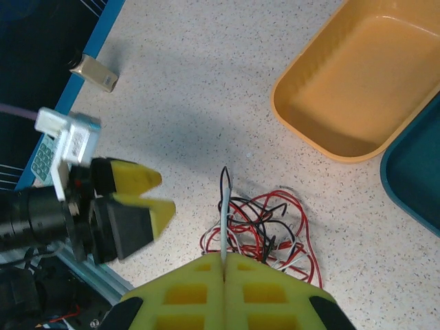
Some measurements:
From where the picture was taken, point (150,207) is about 9.6 inches away.
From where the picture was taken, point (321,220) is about 14.5 inches away.
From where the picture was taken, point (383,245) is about 13.2 inches away.
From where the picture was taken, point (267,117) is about 17.1 inches away.
